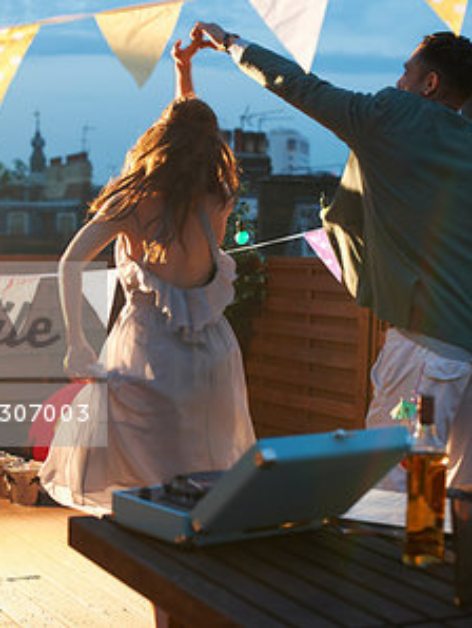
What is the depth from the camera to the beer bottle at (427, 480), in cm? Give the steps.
Opposite edges: (423, 394), (425, 566)
Physical size parallel to the image plane ≈ 24.5 cm
Size in the image = √((425 - 423)² + (566 - 394)²) = 172 px
Focal length ≈ 1070 px
Distance = focal length × physical size / size in the image = 1070 × 24.5 / 172 = 152.4 cm
